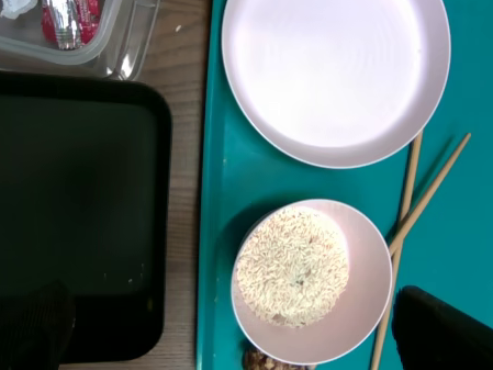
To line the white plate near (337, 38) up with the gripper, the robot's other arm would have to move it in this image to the left.
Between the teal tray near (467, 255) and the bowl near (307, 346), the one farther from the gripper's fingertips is the teal tray.
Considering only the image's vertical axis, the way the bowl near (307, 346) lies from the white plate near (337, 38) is down.
